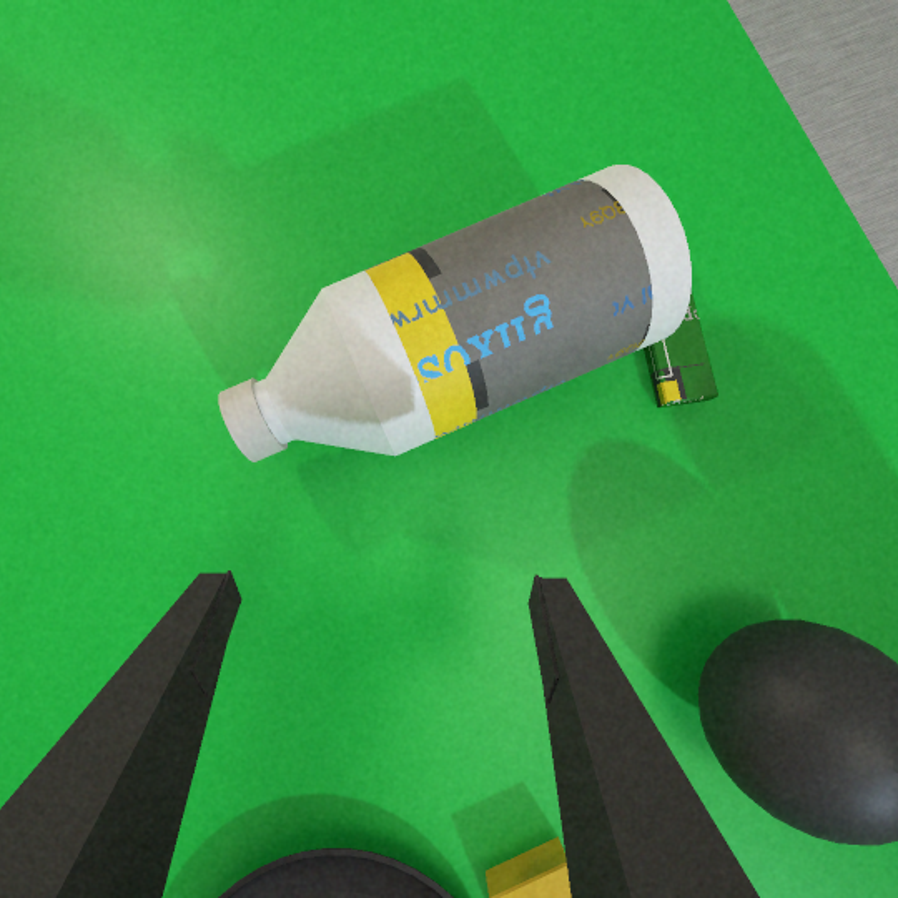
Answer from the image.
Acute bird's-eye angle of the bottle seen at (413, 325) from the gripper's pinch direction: 24 deg
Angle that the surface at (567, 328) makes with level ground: 42 deg
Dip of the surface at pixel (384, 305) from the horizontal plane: 11 deg
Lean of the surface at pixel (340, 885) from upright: 77 deg
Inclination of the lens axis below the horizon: 81 deg
